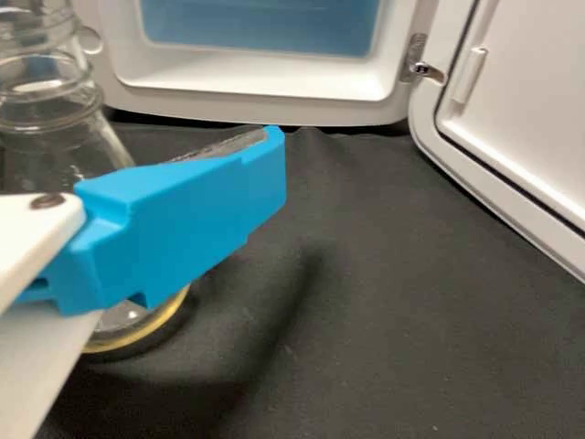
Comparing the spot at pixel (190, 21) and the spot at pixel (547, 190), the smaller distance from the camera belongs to the spot at pixel (547, 190).
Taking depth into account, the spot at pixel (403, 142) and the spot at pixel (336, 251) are 14 cm apart.
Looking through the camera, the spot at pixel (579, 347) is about 20 cm away.
